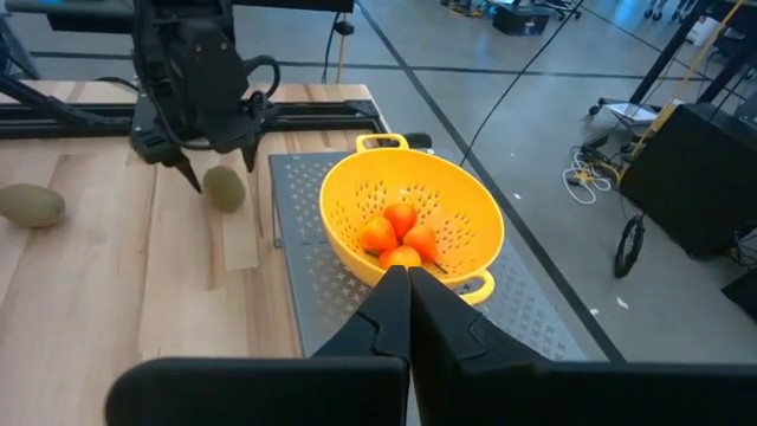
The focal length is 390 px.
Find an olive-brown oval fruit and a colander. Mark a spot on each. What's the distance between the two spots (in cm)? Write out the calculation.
Olive-brown oval fruit: at (32, 206), depth ≈ 47.2 cm
Colander: at (385, 176), depth ≈ 37.5 cm
Gap across the image ≈ 43.5 cm
Depth gap = 47.2 - 37.5 = 9.7 cm
Total distance = sqrt(gap across the image^2 + depth gap^2) = sqrt(43.5^2 + 9.7^2) = 44.6 cm
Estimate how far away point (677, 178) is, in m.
2.009
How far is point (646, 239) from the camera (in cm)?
204.8
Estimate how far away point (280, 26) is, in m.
3.260
